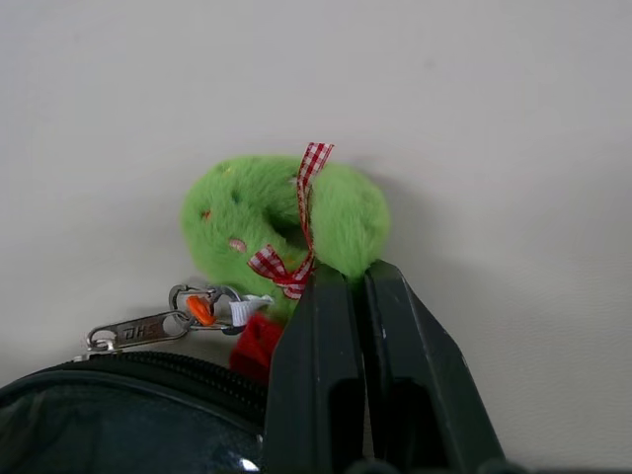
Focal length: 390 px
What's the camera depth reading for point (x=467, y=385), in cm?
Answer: 6.2 cm from the camera.
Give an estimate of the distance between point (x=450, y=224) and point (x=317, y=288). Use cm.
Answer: approx 5.3 cm
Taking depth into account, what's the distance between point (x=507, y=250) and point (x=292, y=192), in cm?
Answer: About 6.1 cm, straight-line.
